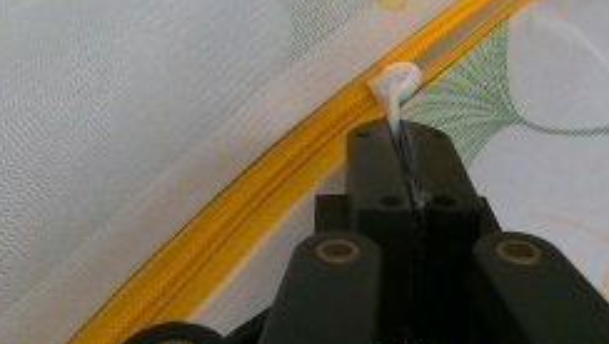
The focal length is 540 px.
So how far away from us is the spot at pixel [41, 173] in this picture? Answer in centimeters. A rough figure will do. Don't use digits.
eleven centimetres
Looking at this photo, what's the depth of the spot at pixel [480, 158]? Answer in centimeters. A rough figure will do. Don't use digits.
fourteen centimetres
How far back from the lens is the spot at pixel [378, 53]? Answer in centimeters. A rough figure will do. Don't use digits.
fourteen centimetres
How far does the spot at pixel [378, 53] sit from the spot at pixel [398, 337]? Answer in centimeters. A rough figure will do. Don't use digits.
eight centimetres
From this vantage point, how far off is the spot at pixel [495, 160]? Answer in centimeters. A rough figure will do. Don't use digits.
fourteen centimetres
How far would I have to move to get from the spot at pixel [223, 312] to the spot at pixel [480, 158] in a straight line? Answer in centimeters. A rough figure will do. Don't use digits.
eight centimetres
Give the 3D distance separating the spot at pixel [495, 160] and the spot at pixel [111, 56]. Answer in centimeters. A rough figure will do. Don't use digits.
ten centimetres
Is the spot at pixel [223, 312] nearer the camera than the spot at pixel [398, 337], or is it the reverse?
the spot at pixel [398, 337]
